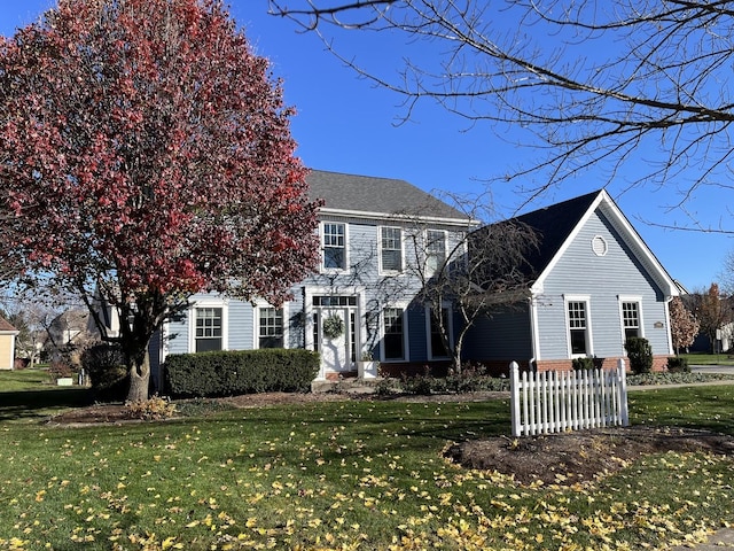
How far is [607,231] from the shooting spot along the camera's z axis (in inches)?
805

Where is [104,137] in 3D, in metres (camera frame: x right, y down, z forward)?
(-4.57, -2.41, 9.78)

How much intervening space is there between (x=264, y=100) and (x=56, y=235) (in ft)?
17.0

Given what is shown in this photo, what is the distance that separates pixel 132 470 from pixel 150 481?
0.65 m

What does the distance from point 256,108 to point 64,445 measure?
25.0 ft

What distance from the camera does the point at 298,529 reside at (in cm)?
486

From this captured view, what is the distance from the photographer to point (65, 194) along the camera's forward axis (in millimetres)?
9508

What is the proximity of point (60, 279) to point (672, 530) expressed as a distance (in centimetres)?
1181

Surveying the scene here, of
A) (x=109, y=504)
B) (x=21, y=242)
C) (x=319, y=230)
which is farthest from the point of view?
(x=319, y=230)

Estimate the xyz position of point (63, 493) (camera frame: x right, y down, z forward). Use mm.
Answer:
(-3225, 2310, 5969)

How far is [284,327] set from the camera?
1812cm

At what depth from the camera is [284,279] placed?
13227mm

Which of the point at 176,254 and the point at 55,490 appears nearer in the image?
the point at 55,490

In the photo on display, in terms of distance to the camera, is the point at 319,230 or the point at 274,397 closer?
the point at 274,397

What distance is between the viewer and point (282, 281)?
13414 mm

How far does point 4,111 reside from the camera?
9.73 m

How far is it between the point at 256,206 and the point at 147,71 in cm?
329

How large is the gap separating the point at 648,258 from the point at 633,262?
548mm

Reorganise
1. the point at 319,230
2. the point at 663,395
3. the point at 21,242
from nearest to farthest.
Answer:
the point at 21,242 < the point at 663,395 < the point at 319,230

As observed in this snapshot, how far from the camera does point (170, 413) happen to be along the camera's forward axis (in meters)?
11.6

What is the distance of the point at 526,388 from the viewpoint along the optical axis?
8508 millimetres

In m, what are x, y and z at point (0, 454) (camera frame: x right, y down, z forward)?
(-5.35, 2.61, 8.20)
